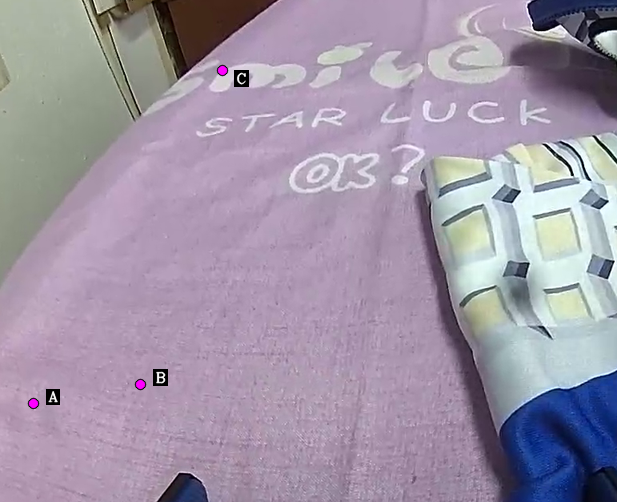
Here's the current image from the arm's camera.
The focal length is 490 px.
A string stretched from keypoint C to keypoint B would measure 10 in.
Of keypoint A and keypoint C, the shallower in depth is keypoint A.
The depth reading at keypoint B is 6 in.
